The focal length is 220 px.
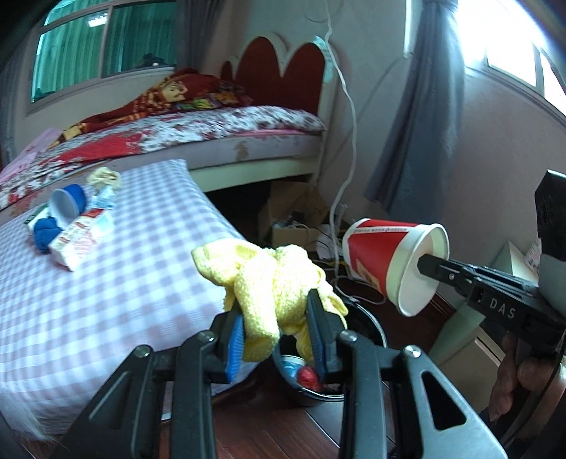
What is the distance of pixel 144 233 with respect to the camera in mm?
273

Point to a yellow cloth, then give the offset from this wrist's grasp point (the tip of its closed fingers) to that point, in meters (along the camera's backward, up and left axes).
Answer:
(265,279), offset (0.017, 0.015, 0.005)

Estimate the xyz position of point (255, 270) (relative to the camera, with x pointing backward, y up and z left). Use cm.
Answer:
(-11.4, -1.6, 1.1)

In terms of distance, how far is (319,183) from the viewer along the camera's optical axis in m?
1.110

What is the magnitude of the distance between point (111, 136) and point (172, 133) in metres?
0.248

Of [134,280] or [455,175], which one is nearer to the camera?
[134,280]

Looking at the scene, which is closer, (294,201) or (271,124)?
(271,124)

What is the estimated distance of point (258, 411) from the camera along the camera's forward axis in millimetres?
427

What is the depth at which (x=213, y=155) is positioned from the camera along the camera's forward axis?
68.2cm

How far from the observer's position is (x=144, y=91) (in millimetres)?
1303

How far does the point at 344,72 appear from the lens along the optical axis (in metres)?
0.741

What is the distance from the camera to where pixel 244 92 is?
127.1 cm

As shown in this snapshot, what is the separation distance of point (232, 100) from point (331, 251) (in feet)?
3.819

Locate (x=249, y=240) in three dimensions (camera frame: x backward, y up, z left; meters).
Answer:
(-0.958, 0.003, 0.118)

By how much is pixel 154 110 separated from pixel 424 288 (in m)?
1.590

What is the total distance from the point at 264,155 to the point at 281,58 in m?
0.742

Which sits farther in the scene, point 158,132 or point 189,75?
point 189,75

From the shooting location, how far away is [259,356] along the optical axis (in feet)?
0.333
